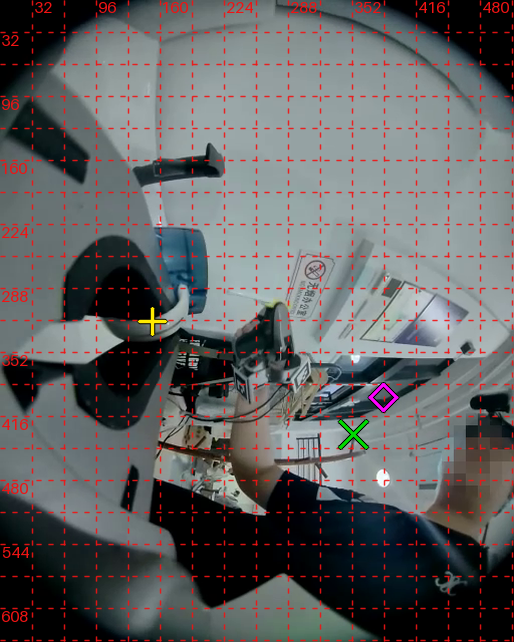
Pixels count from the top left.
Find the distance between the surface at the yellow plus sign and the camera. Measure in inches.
That's 3.3 in.
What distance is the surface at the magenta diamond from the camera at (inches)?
95.1 in, roughly.
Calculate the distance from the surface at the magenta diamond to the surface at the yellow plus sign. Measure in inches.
approx 155.6 in
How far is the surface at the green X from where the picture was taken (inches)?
121.8 in from the camera.
